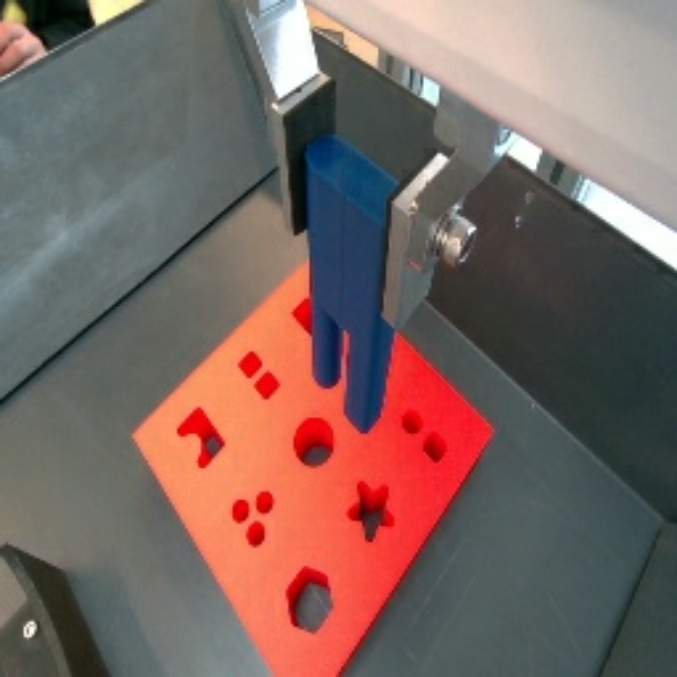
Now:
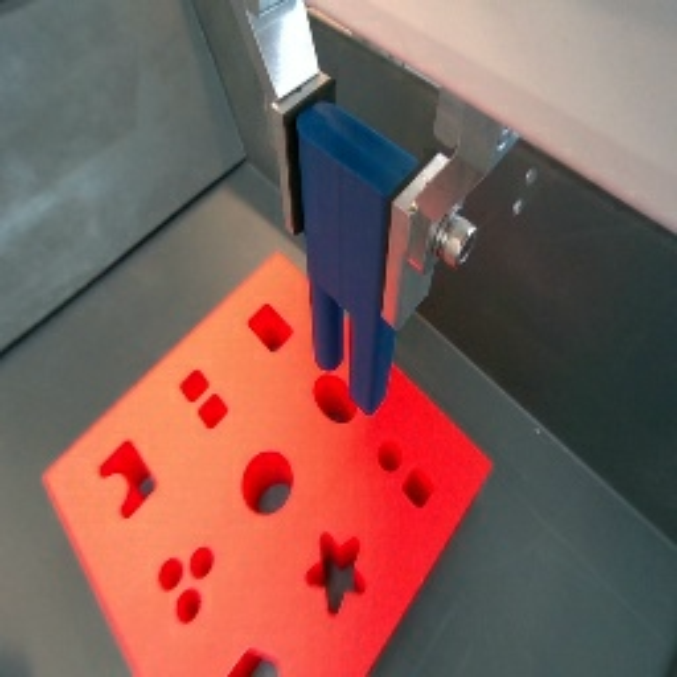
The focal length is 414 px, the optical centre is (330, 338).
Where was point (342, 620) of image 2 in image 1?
[376, 546]
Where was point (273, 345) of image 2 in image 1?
[311, 331]
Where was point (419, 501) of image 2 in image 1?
[435, 457]
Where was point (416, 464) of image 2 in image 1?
[433, 428]
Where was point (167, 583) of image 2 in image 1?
[239, 517]
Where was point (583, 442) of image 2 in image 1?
[569, 415]
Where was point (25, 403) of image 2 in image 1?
[101, 378]
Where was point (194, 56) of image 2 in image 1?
[235, 76]
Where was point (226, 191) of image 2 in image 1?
[262, 196]
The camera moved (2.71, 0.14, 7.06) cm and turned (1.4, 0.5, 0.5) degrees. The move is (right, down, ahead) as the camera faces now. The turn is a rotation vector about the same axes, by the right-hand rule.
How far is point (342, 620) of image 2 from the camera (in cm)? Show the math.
Same point in image 1: (376, 546)
Lens distortion: small, but non-square pixels can throw off triangulation
Depth by eye ≈ 24.9 cm
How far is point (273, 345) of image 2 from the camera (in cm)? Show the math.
Same point in image 1: (311, 331)
Lens distortion: small
Without the rotation = (311, 331) rotated by (-1.4, -0.5, -0.5) degrees = (307, 341)
Disparity in x = 307 - 273 = 34 px
Pixels from centre = 307 - 330 = -23 px
Depth = (focal length × move right - pixels from centre × move ahead) / disparity = (414 × 2.71 - (-23) × 7.06) / 34 = (1121.94 - (-162.38)) / 34 = 1284.32 / 34 = 37.8 cm
